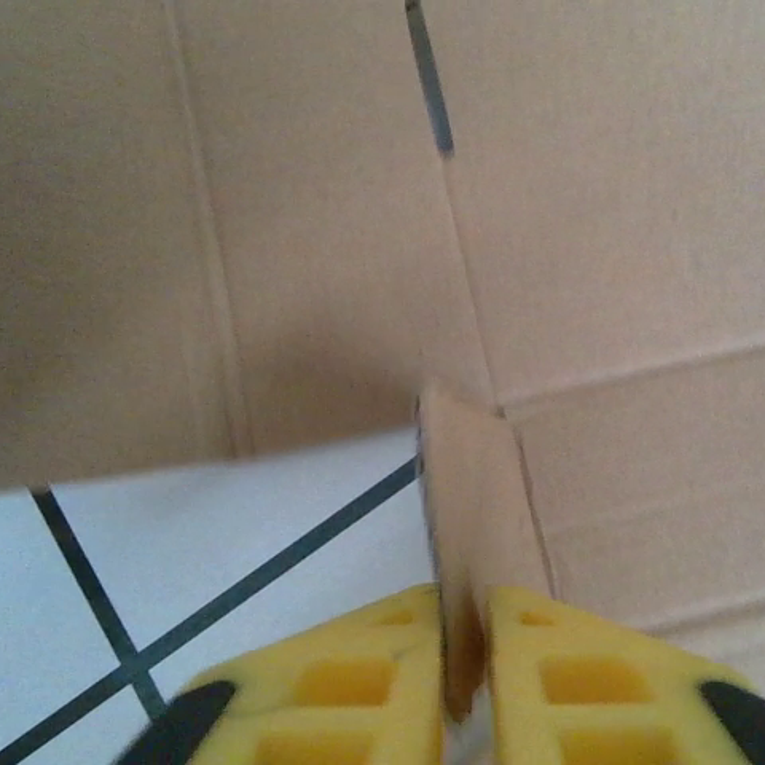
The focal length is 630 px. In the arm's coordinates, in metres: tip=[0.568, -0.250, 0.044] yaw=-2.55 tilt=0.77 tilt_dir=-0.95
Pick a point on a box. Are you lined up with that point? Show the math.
Box: pixel (676, 258)
Going straight down, the gripper lands at: (469, 608)
Gap right in the picture ~ 0.047 m
Gap up in the picture ~ 0.073 m
Picture right, in the arm's axes = (cos(yaw), sin(yaw)) = (cos(-2.55), sin(-2.55)) = (-0.830, -0.558)
Picture up, in the arm's axes = (-sin(yaw), cos(yaw)) = (0.558, -0.830)
Move = gap right * picture right + gap up * picture up = 0.047 * (-0.830, -0.558) + 0.073 * (0.558, -0.830) = (0.002, -0.087) m
Target = tip + move = (0.568, -0.250) + (0.002, -0.087) = (0.570, -0.337) m
Distance to move = sqrt(0.002**2 + (-0.087)**2) = 0.087 m
Lined up (within 0.02 m)? 0.087 >= 0.02, so no
